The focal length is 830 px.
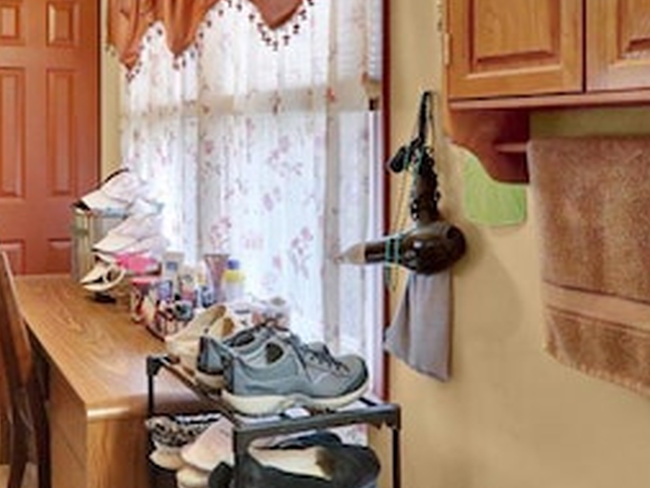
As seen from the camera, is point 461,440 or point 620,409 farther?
point 461,440

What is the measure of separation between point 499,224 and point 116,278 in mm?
1763

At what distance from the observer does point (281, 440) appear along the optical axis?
1.71 m

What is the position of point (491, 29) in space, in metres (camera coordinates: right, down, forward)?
(0.25, -0.33, 1.34)

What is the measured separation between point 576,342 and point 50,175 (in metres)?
3.11

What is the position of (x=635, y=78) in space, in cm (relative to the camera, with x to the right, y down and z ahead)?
(37, -21, 114)

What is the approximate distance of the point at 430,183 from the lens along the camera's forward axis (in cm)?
176

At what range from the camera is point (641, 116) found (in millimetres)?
1386

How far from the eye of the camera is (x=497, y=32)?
134 centimetres

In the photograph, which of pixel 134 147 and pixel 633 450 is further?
pixel 134 147

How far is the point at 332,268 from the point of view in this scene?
2.15 meters

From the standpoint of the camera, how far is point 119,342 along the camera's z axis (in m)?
2.43

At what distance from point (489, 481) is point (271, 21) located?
46.8 inches

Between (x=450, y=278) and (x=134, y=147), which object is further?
(x=134, y=147)

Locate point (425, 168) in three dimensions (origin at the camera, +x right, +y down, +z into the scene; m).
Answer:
(0.19, -0.16, 1.76)

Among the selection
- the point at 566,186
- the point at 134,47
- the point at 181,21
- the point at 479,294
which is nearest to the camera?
the point at 566,186

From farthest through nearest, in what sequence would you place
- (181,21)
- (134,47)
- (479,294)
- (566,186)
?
(134,47)
(181,21)
(479,294)
(566,186)

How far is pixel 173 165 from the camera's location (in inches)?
129

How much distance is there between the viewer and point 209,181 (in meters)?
2.88

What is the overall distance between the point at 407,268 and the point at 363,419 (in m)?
0.33

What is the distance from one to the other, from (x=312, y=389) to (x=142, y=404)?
48 cm

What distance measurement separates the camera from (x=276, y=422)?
1.54 metres

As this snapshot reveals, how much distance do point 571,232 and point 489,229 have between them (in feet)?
1.15
